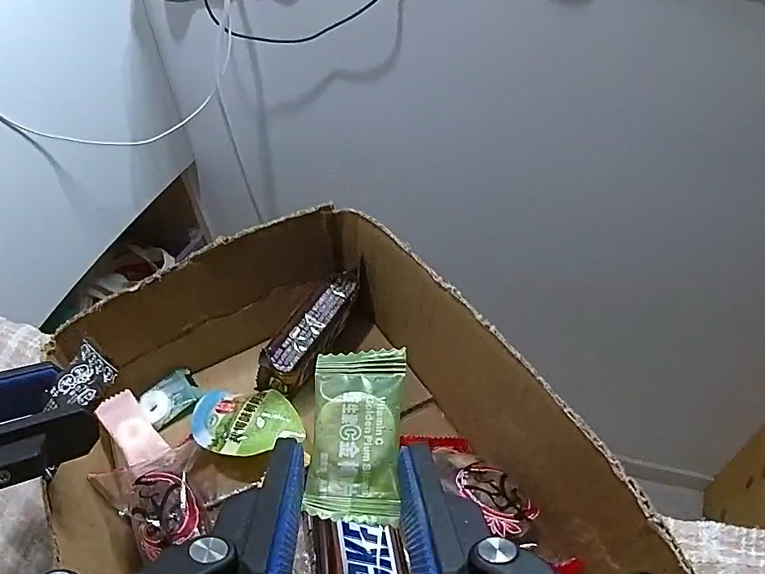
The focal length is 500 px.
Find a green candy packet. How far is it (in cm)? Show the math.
Position in the image: (357, 389)
Opposite edges: (314, 433), (398, 437)
Apparent size = √((398 - 314)² + (437 - 433)²) = 84 px
True size ≈ 2.1 cm
Depth = focal length · true size / apparent size = 500 · 2.1 / 84 = 12.5 cm
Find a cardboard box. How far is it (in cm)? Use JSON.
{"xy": [204, 316], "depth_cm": 24.7}
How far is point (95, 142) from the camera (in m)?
0.516
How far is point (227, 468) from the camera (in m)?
0.204
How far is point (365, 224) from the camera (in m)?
0.233
